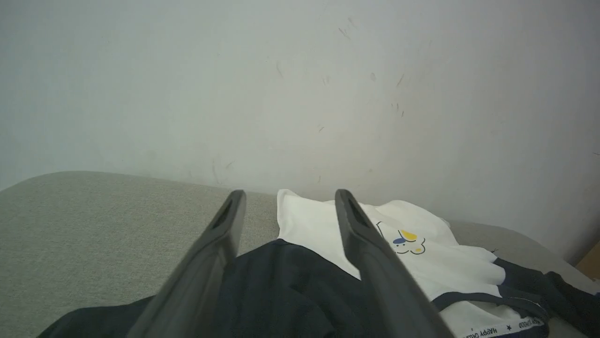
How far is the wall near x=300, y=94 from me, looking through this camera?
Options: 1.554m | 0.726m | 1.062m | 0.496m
0.496m
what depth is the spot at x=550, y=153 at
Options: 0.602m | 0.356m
0.602m
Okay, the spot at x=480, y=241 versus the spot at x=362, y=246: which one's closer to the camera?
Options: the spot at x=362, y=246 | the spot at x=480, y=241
the spot at x=362, y=246
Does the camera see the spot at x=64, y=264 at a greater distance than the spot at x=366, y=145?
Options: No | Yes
No
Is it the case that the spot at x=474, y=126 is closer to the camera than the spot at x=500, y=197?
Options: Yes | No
Yes
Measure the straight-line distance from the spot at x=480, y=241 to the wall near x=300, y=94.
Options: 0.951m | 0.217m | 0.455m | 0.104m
0.455m
